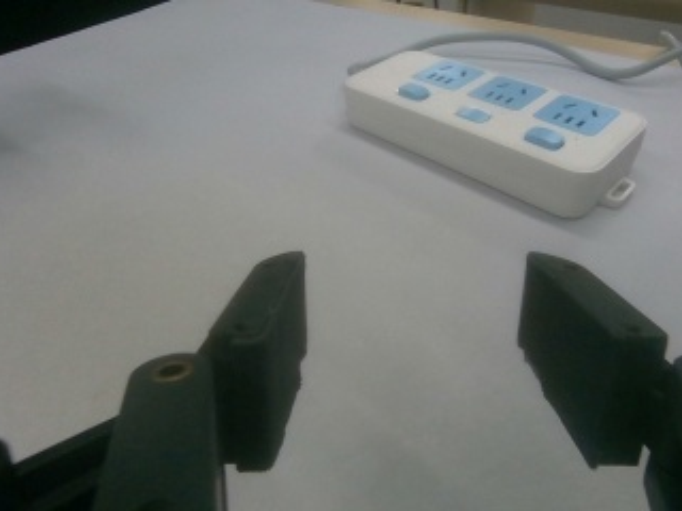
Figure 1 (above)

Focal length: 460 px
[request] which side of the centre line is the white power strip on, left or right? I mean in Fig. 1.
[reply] Right.
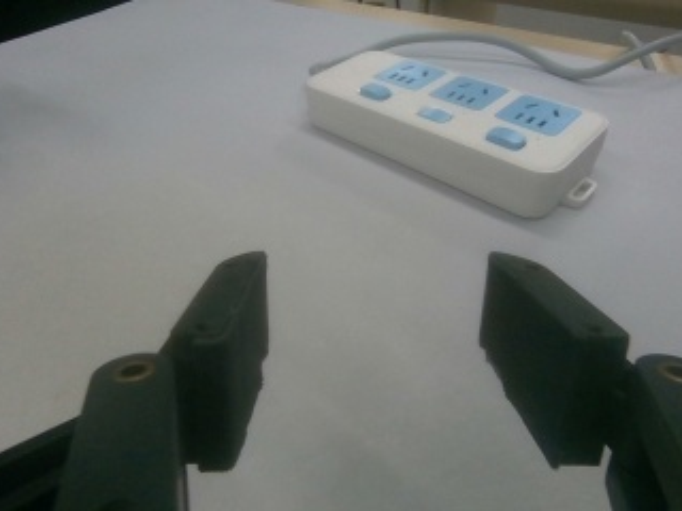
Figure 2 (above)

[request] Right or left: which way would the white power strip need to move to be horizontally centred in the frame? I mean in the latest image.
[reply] Left.
